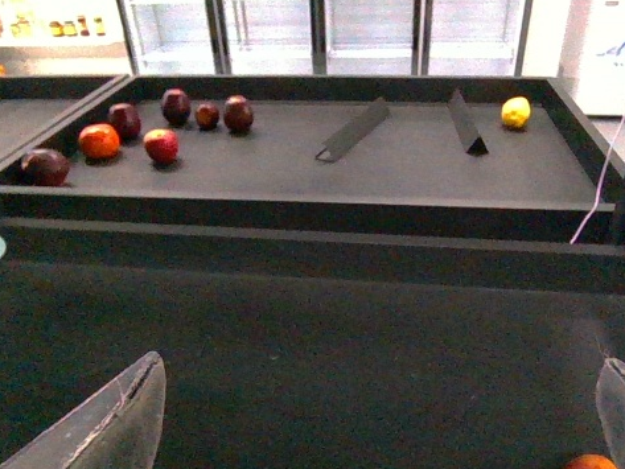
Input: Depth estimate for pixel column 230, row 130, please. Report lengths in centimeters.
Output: 132.5 centimeters from the camera.
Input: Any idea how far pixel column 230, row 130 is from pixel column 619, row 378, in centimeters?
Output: About 129.2 centimeters, straight-line.
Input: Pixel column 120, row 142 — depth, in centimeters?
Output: I'd estimate 130.0 centimeters.
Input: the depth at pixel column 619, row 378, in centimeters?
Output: It's about 9.1 centimeters away.
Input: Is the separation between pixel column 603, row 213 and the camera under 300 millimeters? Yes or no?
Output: No.
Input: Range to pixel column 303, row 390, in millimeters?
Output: 617 millimeters from the camera.
